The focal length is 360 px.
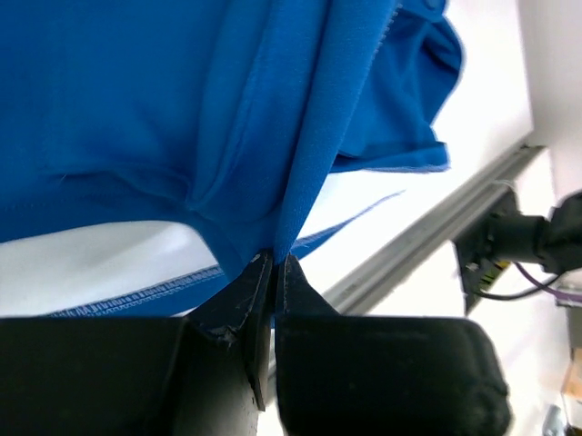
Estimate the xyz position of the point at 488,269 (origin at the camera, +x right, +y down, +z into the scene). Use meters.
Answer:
(0.272, 0.066, 0.487)

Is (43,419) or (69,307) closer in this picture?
(43,419)

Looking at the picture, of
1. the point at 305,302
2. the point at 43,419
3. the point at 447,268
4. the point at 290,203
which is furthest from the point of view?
the point at 447,268

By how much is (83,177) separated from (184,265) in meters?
0.076

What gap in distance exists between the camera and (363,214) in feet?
1.071

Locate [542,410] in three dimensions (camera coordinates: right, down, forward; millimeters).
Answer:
(491, 369, 691)

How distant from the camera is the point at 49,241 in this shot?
17.2 centimetres

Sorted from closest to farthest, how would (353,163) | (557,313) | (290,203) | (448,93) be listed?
(290,203), (353,163), (448,93), (557,313)

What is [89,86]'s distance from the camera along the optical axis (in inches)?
6.36

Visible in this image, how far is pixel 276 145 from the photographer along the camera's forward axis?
0.472 ft

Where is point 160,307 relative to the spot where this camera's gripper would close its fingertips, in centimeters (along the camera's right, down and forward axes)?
(-6.8, 3.3, 5.4)

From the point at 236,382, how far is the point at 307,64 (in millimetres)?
121

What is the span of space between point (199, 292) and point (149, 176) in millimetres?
78

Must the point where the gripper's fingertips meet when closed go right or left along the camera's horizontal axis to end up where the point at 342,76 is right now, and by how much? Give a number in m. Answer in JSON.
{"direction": "right", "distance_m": 0.025}

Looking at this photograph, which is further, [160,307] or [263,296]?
[160,307]

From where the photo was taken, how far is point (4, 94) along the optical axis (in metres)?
0.145

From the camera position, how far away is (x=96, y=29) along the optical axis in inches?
6.38

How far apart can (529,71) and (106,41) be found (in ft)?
2.317

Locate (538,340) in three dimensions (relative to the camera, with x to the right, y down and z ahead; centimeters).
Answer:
(46.7, 22.4, 66.5)

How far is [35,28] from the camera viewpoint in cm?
15.1

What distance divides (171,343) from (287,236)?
0.097 m

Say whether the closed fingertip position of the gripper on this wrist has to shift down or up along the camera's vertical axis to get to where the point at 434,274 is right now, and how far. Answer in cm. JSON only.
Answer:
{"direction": "down", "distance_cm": 4.4}

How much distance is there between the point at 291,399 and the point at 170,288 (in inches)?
7.62

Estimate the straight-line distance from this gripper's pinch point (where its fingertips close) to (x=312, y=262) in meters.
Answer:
0.140

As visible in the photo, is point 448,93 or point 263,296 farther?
point 448,93

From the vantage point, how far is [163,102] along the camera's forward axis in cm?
18.0

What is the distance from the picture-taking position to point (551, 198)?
680mm
